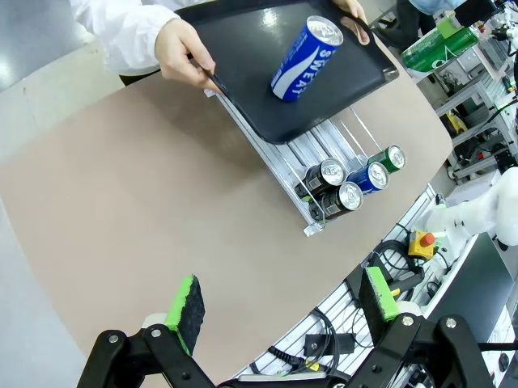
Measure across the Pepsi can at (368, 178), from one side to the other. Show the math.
True size ≈ 5.0 cm
Edges: (363, 167), (375, 191)
Size in pixels = √((375 - 363)² + (191 - 167)²) = 27 px
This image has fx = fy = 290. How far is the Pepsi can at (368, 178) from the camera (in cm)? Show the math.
Depth = focal length · true size / size in pixels = 290 · 5.0 / 27 = 53.7 cm
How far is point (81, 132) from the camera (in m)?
0.495
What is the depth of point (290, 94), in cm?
44.6
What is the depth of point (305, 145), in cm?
63.8
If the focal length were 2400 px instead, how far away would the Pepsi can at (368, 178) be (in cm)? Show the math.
Depth = focal length · true size / size in pixels = 2400 · 5.0 / 27 = 444.4 cm
